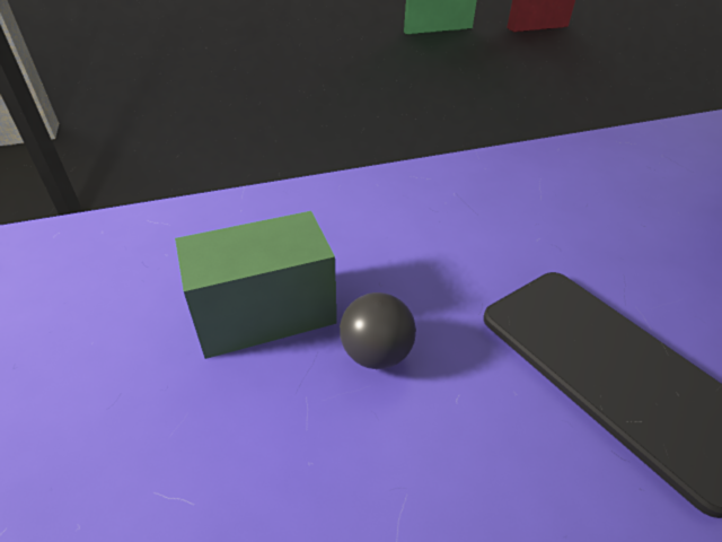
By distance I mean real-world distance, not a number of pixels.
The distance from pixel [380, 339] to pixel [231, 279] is 83mm.
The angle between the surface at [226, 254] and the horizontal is 0 deg.
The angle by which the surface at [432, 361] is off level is 0 deg.
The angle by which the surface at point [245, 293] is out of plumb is 0 deg.
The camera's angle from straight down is 48 deg.
